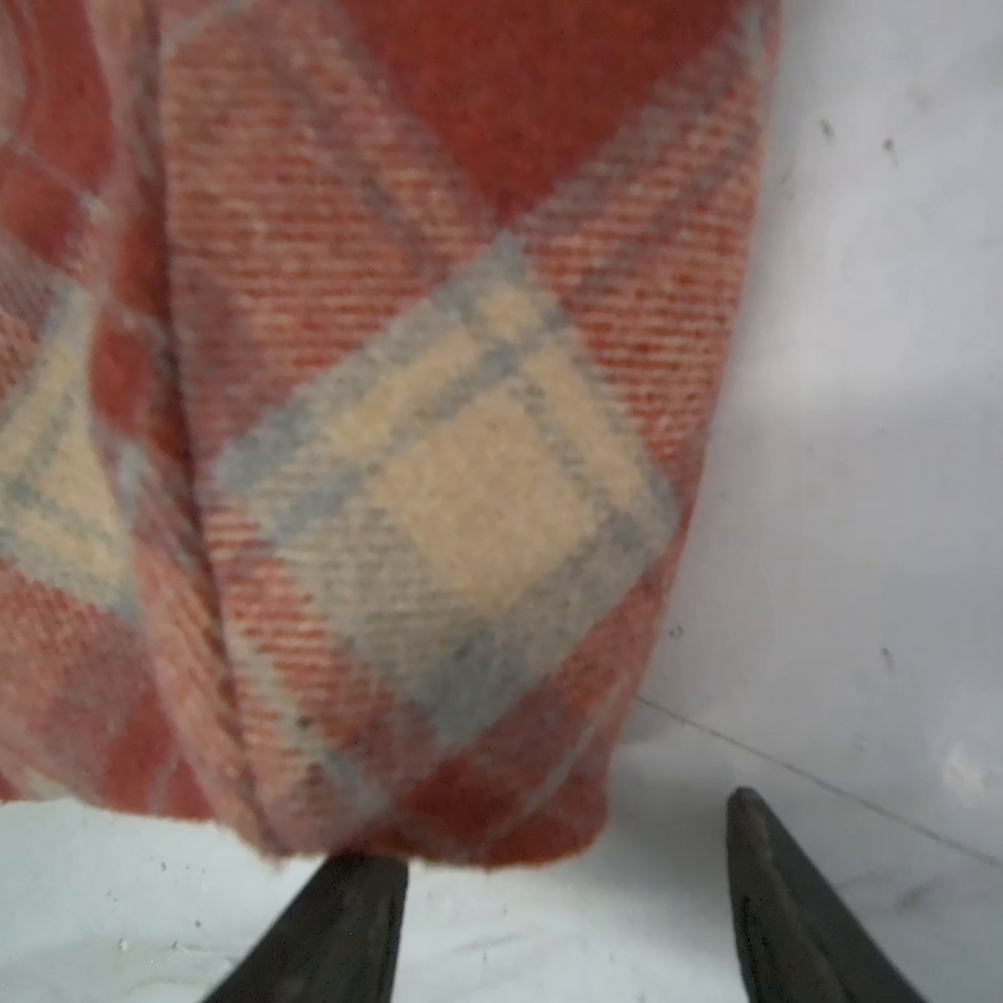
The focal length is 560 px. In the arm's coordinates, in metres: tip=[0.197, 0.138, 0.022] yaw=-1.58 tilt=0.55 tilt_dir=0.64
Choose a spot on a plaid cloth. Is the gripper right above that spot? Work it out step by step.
Plaid cloth: at (262, 297)
Spot straight below the gripper: (590, 789)
Offset right in the image ≈ -0.022 m
Offset up in the image ≈ 0.073 m
Image right, in the arm's axes = (cos(yaw), sin(yaw)) = (cos(-1.58), sin(-1.58)) = (-0.009, -1.000)
Image up, in the arm's axes = (-sin(yaw), cos(yaw)) = (1.000, -0.009)
Move = offset right × image right + offset up × image up = -0.022 × (-0.009, -1.000) + 0.073 × (1.000, -0.009) = (0.073, 0.021) m
New position = tip + move = (0.197, 0.138) + (0.073, 0.021) = (0.270, 0.159) m
Length of the move = √(0.073² + 0.021²) = 0.076 m
Lined up (within 0.02 m)? 0.076 ≥ 0.02, so no
